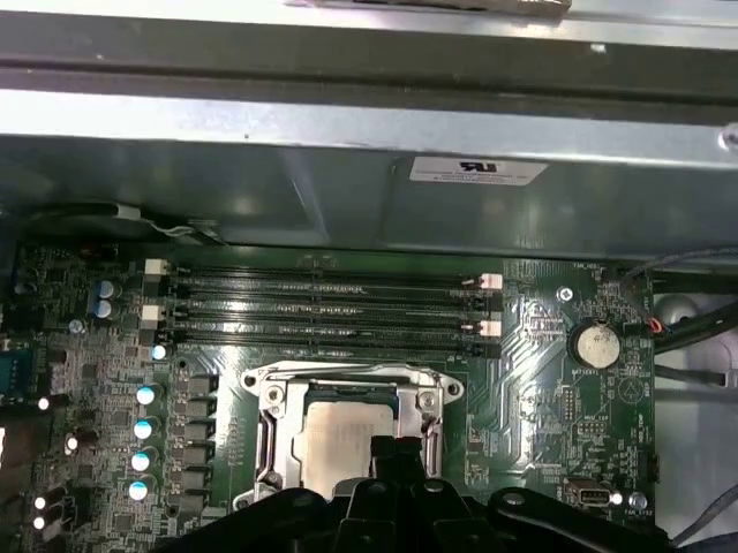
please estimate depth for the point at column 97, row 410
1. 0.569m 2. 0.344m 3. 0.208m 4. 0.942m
3.
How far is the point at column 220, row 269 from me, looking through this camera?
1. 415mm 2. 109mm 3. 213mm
3.
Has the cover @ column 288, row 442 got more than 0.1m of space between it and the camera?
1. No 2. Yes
2.
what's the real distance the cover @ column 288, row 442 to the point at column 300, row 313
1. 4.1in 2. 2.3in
2.
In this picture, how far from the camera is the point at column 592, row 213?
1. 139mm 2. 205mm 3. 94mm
1.
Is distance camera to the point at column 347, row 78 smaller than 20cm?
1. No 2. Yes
2.
